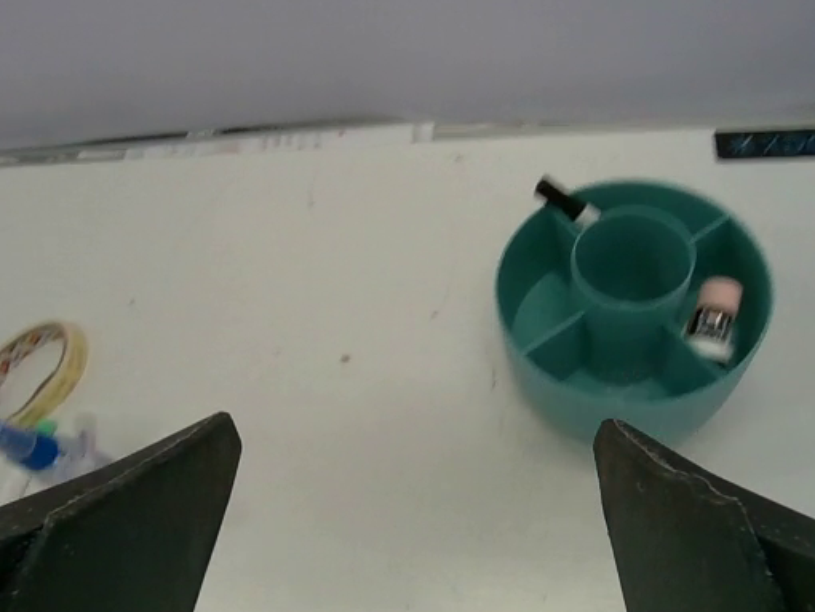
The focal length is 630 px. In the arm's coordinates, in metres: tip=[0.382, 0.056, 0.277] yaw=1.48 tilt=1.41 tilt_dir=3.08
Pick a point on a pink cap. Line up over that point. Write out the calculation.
Pink cap: pixel (719, 291)
Going straight down, the gripper lands at: (512, 607)
Gap right in the image ≈ 0.128 m
Gap up in the image ≈ 0.141 m
Image right, in the arm's axes = (cos(yaw), sin(yaw)) = (cos(1.48), sin(1.48)) = (0.091, 0.996)
Image up, in the arm's axes = (-sin(yaw), cos(yaw)) = (-0.996, 0.091)
Move = gap right × image right + gap up × image up = 0.128 × (0.091, 0.996) + 0.141 × (-0.996, 0.091) = (-0.129, 0.140) m
Target = tip + move = (0.382, 0.056) + (-0.129, 0.140) = (0.253, 0.196) m
Length of the move = √((-0.129)² + 0.140²) = 0.190 m
Lined up to begin with (within 0.02 m)? 0.190 ≥ 0.02, so no
